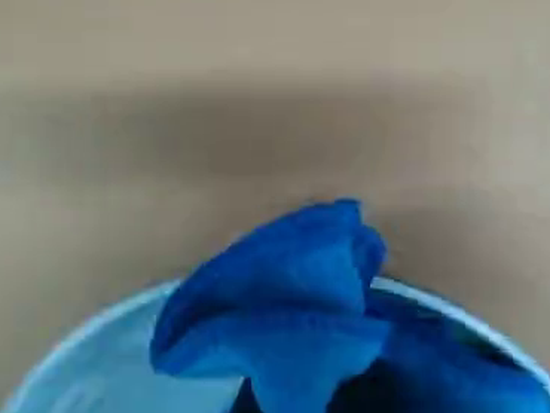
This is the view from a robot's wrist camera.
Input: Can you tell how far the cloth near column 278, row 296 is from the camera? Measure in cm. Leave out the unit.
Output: 14.2
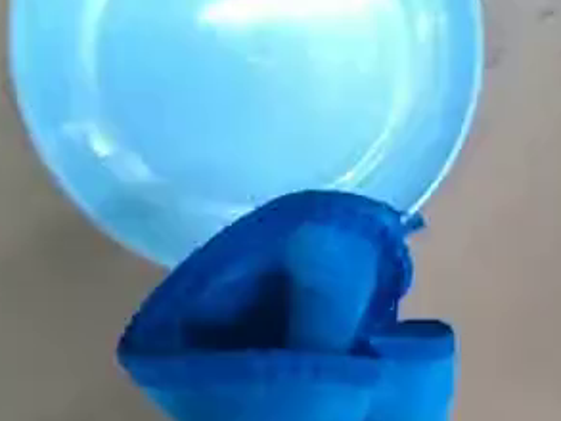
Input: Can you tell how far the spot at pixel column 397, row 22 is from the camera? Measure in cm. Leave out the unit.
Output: 33.4
